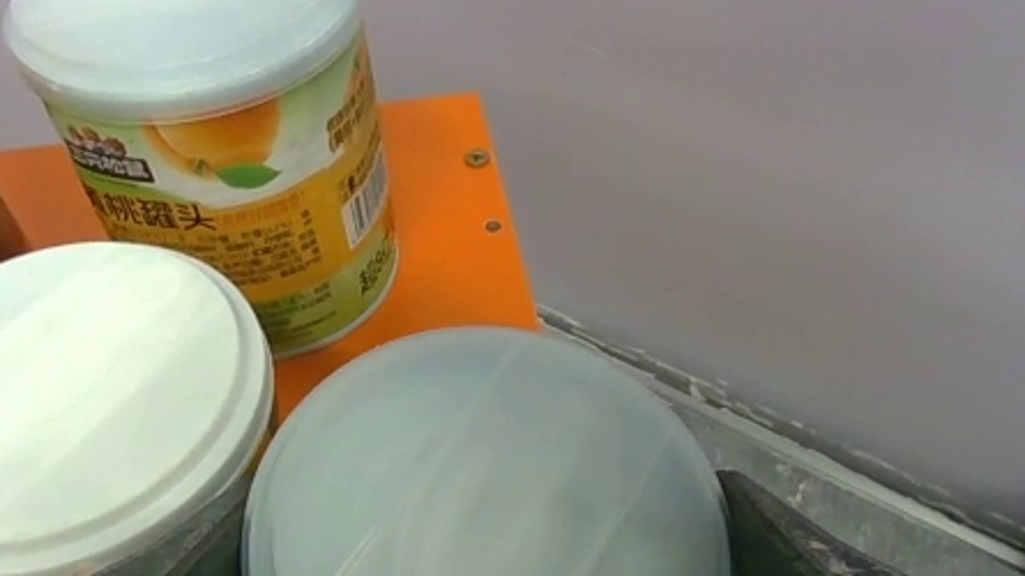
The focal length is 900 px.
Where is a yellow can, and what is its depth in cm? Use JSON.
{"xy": [187, 35], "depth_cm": 17.8}
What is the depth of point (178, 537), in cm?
11.4
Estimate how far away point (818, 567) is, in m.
0.100
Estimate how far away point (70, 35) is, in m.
0.178
